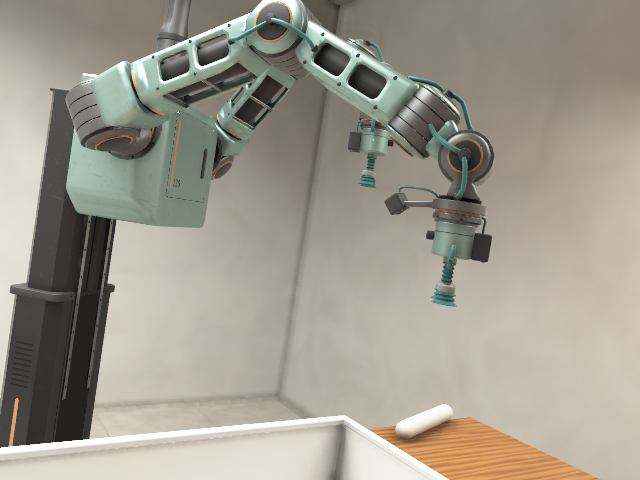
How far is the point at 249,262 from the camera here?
10.950ft

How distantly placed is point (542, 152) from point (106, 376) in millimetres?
2384

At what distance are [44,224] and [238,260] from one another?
2.151 meters

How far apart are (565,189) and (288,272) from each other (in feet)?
6.007

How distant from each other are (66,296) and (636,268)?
5.731ft

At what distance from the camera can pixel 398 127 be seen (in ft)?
2.391

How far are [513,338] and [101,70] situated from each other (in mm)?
2281

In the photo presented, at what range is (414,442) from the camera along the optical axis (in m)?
1.062

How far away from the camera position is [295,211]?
3.480m

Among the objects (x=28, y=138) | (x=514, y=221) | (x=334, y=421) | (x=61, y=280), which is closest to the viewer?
(x=334, y=421)

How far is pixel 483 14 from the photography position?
2538 mm

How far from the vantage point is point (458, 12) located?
266.5 cm

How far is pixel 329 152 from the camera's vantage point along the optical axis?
341.1 centimetres

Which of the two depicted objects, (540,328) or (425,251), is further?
(425,251)

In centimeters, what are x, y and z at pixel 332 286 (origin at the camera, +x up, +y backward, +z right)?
(-27.0, -324.1, 7.3)

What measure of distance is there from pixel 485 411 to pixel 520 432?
6.80 inches

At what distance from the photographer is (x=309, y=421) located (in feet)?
2.369

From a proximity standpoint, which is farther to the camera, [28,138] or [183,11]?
[28,138]

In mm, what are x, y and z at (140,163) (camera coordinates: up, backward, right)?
(144, -1048, -337)

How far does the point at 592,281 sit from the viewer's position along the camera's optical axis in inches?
78.53

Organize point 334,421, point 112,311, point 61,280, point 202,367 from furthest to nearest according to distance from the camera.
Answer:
point 202,367, point 112,311, point 61,280, point 334,421

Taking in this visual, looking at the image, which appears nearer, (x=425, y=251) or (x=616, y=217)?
(x=616, y=217)

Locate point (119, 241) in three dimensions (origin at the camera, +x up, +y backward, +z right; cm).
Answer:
(-0.8, -289.2, -104.0)
